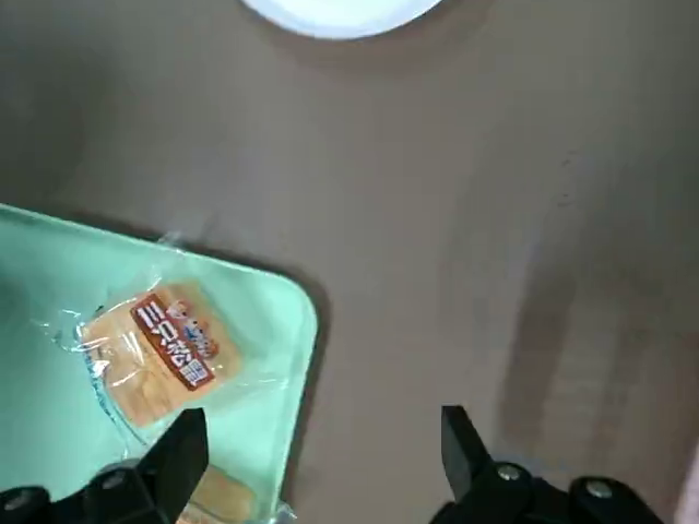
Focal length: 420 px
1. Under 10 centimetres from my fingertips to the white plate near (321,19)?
no
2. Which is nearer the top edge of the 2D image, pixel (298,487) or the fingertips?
the fingertips
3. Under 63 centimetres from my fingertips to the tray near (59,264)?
yes
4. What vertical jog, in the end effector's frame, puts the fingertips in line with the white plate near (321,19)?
19.5 centimetres up
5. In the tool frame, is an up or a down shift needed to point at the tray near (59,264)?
up
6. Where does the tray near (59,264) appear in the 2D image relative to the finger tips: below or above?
above
